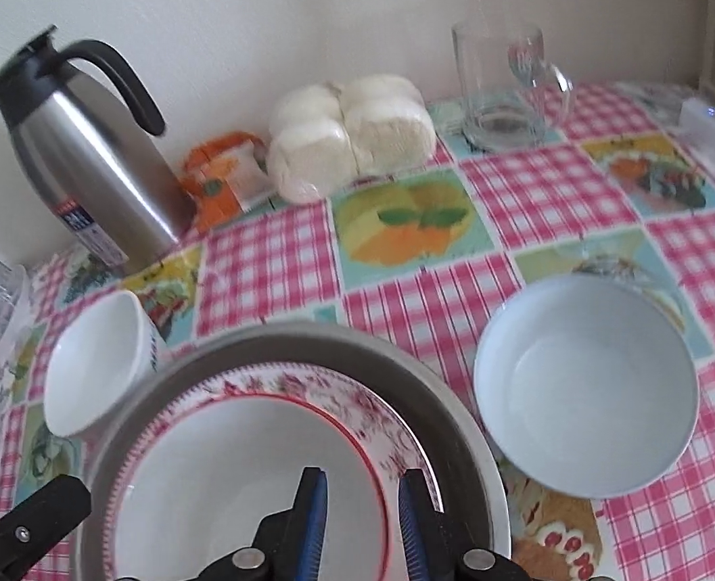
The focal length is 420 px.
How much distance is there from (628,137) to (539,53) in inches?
5.48

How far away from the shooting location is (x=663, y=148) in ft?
1.064

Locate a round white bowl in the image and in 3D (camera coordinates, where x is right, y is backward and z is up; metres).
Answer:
[587,380], at (0.121, -0.191, -0.042)

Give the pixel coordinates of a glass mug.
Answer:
(507, 83)

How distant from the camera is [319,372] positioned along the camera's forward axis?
0.682 ft

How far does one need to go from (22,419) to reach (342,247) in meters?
0.387

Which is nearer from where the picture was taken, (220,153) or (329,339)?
(329,339)

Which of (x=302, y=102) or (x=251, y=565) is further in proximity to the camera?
(x=302, y=102)

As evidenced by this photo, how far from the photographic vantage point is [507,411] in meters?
0.186

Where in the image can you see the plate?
(399, 430)

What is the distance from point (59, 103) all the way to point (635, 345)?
46.4 cm

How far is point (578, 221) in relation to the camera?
0.945ft

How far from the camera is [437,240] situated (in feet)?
1.015

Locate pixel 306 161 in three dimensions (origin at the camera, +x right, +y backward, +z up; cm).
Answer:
(-4.2, -33.9, 11.0)

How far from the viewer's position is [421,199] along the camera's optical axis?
342mm

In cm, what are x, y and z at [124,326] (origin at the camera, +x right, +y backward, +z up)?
(-18.8, -30.0, -2.2)

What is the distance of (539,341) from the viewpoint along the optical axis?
0.672 ft

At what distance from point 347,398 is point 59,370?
24.7 cm

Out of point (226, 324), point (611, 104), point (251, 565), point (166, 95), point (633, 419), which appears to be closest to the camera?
point (251, 565)

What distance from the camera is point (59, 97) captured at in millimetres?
274
